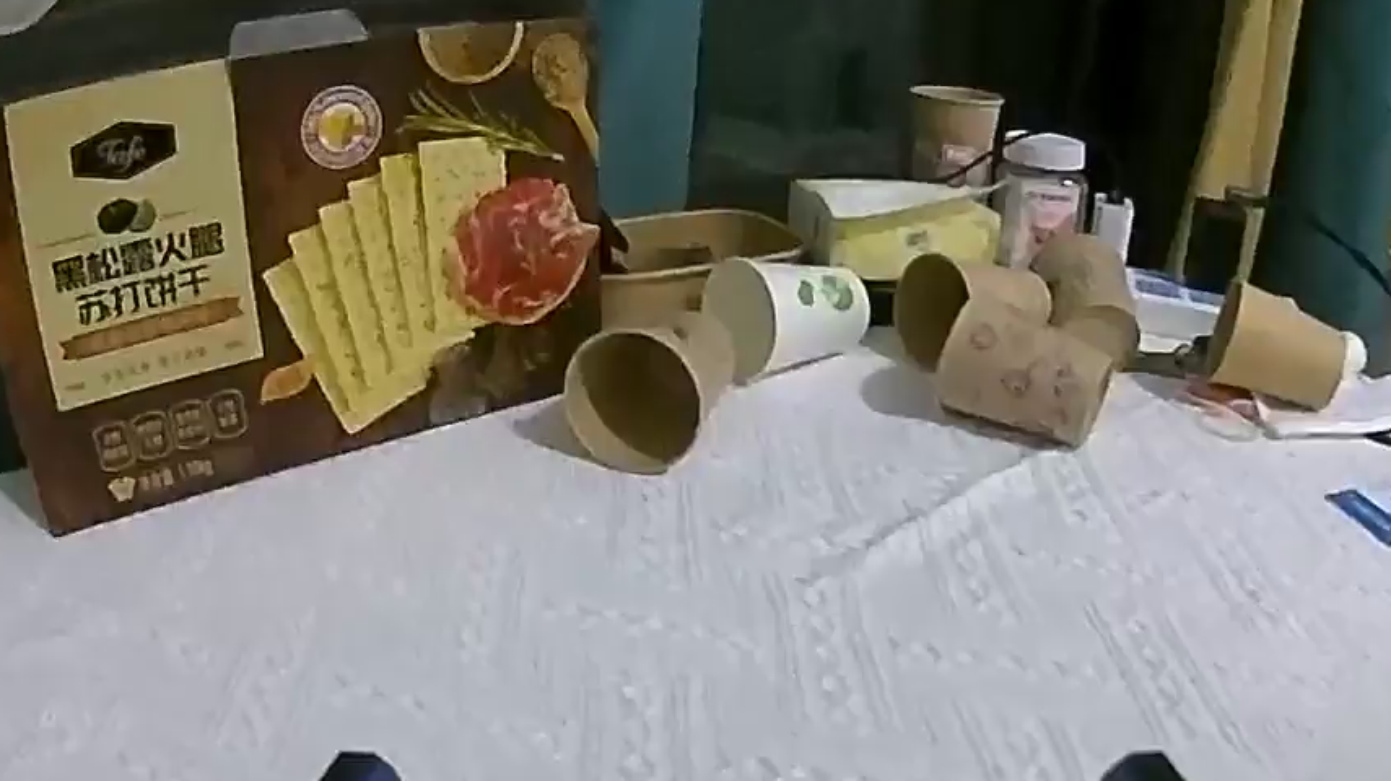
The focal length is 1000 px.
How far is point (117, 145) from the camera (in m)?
0.362
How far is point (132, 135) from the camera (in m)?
0.364
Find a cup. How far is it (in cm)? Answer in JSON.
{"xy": [645, 386], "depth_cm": 50.8}
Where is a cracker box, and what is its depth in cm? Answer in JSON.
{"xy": [283, 217], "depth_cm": 42.6}
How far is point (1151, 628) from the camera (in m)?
0.396
